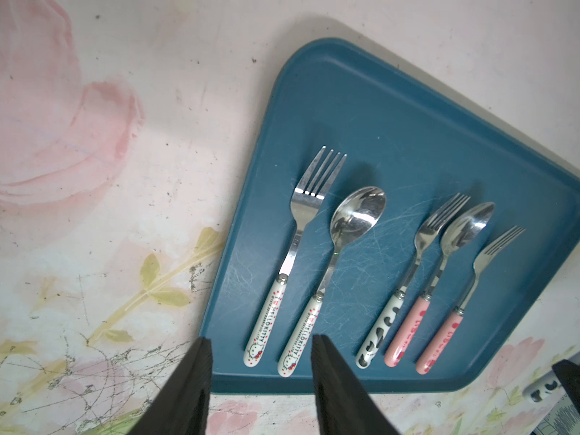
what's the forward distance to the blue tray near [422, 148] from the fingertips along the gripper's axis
125 millimetres
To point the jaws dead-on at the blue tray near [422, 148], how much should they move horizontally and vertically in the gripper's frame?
right by 122 millimetres, then up by 45 millimetres
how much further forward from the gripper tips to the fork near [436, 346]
118 millimetres
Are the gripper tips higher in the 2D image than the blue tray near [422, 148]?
no
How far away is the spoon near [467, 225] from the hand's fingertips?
218 millimetres
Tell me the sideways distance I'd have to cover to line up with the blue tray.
right by 122 millimetres
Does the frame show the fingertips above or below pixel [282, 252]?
below
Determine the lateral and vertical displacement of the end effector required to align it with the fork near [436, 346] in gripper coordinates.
right by 195 millimetres, then down by 161 millimetres
